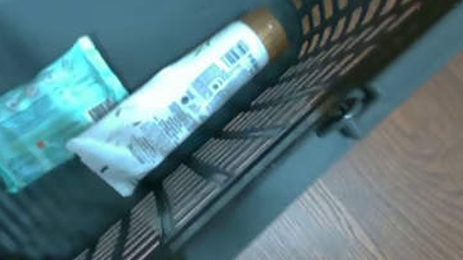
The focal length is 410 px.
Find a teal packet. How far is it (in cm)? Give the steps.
Location: (18, 129)
Edge pixels: (23, 85), (70, 158)
Size in pixels = √((70 - 23)² + (158 - 85)²) = 87 px
True size ≈ 7.3 cm
Depth = focal length × true size / size in pixels = 410 × 7.3 / 87 = 34.4 cm
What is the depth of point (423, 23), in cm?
17.2
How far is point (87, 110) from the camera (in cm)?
35.5
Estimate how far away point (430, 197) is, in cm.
47.6
